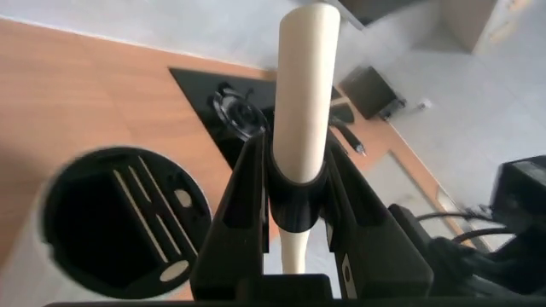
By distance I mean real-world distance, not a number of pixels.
* **pixel (361, 87) ↔ pixel (2, 35) distance:** 138 centimeters
* **pixel (2, 35) depth value:** 40 centimeters
* **pixel (361, 87) distance to camera:** 146 centimeters
